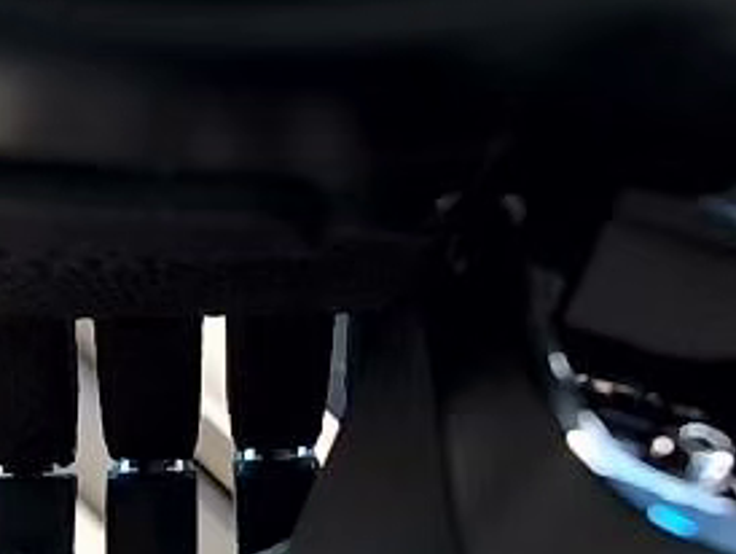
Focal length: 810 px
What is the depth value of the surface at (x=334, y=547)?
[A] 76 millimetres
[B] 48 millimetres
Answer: [A] 76 millimetres
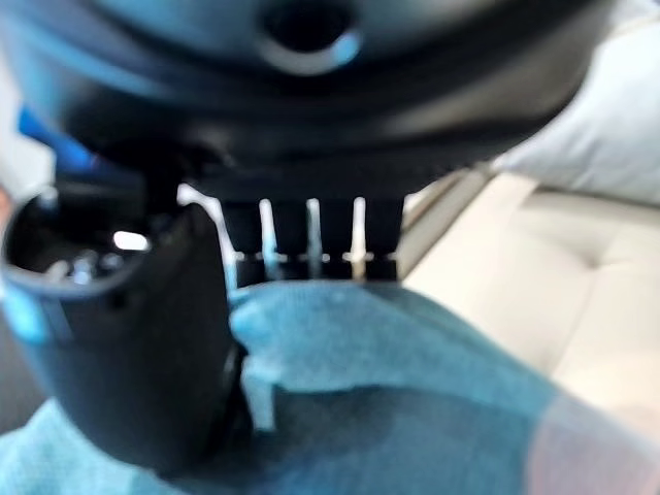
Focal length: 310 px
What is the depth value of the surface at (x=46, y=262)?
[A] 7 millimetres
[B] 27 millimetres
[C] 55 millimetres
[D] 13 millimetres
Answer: [C] 55 millimetres
